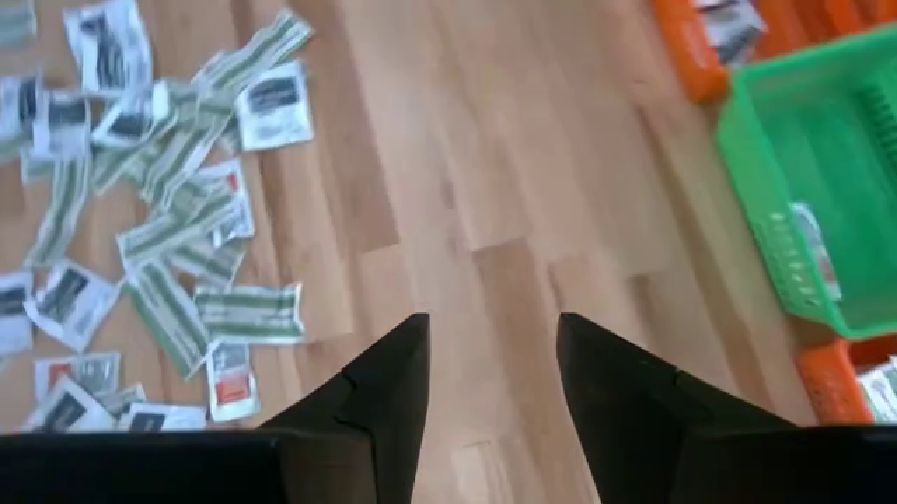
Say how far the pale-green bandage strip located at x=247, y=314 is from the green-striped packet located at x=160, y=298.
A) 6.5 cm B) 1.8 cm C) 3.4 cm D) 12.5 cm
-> A)
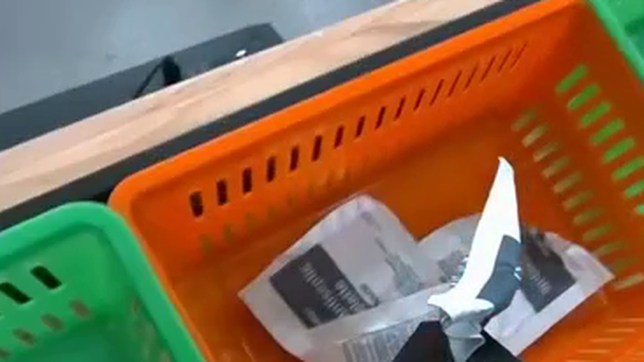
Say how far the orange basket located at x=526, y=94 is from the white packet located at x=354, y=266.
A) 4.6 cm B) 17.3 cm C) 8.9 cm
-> C)
